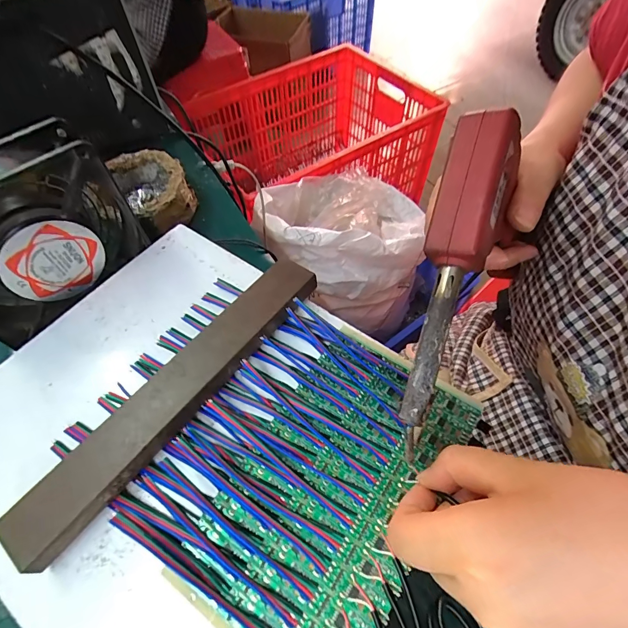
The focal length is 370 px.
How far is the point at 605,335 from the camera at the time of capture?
0.627ft

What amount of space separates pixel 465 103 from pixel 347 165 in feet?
5.242

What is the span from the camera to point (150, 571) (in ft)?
0.574

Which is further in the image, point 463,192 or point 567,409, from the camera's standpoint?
point 567,409

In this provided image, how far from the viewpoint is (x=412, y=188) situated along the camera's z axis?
49.27 inches

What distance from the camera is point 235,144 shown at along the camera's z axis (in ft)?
4.263

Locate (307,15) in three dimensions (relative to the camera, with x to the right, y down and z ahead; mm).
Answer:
(-30, -1431, 1800)

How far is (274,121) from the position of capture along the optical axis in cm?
135.6

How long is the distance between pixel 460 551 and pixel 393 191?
90.4cm

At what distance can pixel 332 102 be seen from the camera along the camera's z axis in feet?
4.754

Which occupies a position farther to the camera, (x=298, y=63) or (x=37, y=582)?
(x=298, y=63)

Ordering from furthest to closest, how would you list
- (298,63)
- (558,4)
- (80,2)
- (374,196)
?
(558,4) → (298,63) → (374,196) → (80,2)

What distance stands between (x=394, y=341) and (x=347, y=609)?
693 mm

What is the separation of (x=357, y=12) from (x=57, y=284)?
2.471 metres

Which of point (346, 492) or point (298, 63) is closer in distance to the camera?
point (346, 492)

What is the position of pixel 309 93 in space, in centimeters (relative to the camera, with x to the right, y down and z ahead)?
(-1.8, -80.7, 136.9)

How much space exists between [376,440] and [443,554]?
0.252 feet

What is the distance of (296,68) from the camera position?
4.148 ft

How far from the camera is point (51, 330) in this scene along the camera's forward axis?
0.249 meters

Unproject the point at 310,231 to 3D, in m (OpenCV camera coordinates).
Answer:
(-0.005, -0.145, 0.647)

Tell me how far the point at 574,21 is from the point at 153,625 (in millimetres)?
2651

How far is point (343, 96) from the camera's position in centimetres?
145.0

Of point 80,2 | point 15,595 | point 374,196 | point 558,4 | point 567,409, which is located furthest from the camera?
point 558,4
